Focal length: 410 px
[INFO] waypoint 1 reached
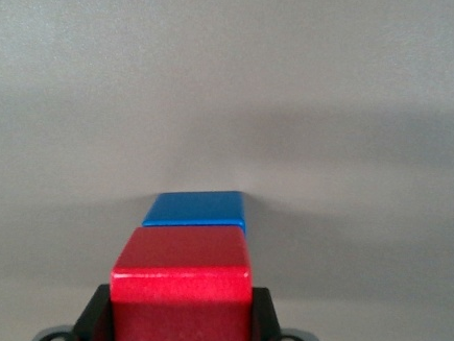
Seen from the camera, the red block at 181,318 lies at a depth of 14.1 centimeters.
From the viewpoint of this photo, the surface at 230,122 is 22.4 centimeters away.
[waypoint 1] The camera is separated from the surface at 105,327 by 13.7 centimeters.
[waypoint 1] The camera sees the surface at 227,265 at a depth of 14.2 centimeters.
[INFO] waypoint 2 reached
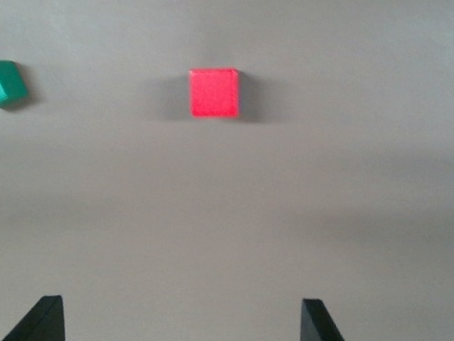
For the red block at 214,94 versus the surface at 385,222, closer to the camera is the red block at 214,94.
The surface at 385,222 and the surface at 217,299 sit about 25.3 centimeters from each other.
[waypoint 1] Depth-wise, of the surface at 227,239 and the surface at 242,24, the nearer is the surface at 227,239.
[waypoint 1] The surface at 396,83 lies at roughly 21.8 centimeters from the camera.
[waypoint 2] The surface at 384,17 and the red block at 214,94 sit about 22.7 centimeters from each other.
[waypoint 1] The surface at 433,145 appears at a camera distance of 22.5 centimeters.
